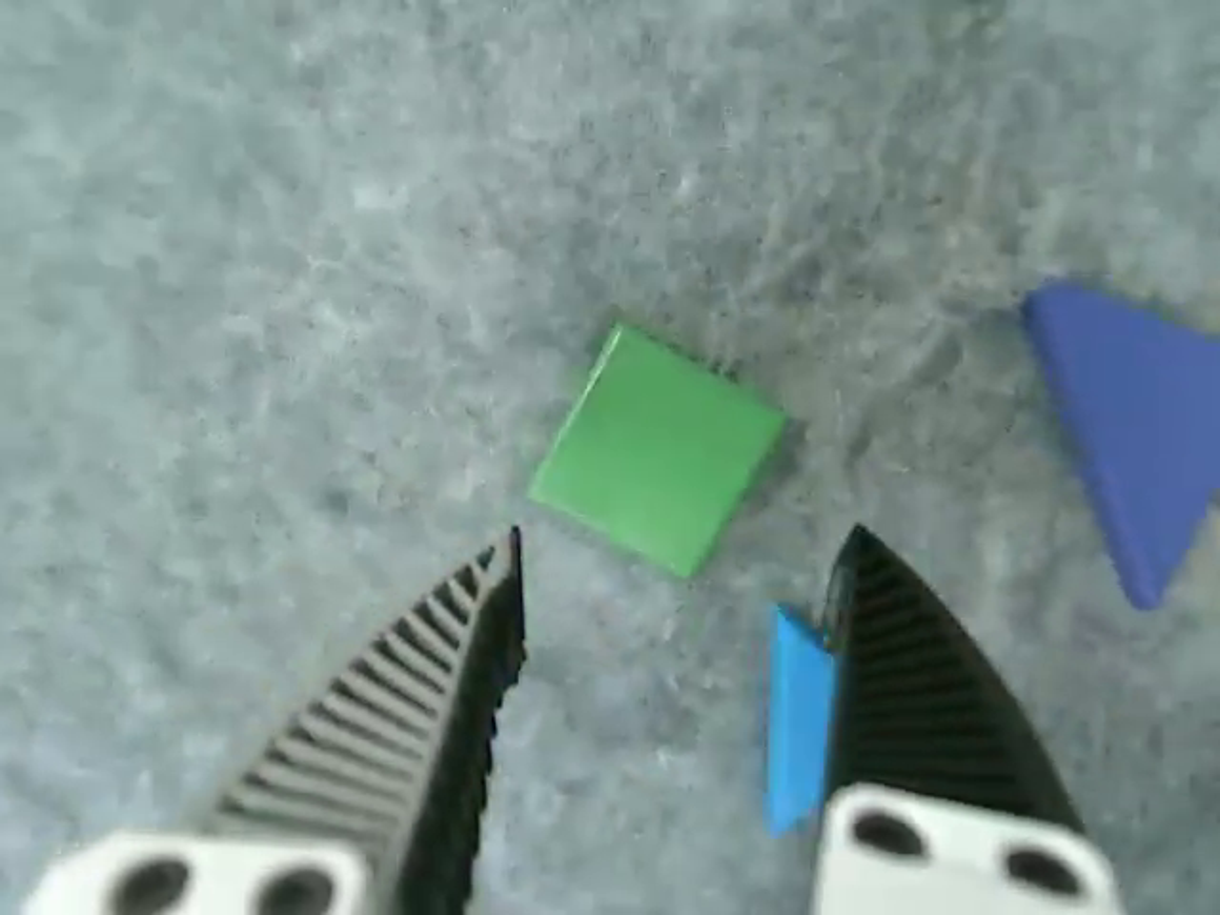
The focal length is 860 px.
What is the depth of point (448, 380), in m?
0.146
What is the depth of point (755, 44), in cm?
13.4
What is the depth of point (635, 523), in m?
0.144
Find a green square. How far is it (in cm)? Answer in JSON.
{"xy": [658, 448], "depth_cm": 14.0}
